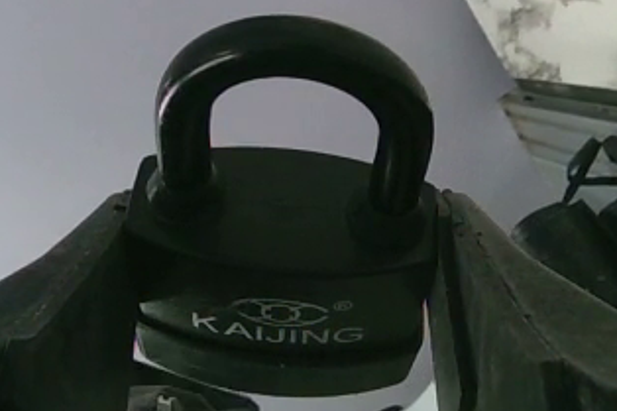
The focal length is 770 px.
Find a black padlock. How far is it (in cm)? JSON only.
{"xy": [283, 260], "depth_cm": 12.2}
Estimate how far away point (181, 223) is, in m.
0.126
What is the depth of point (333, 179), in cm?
13.8
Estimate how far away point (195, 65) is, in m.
0.110
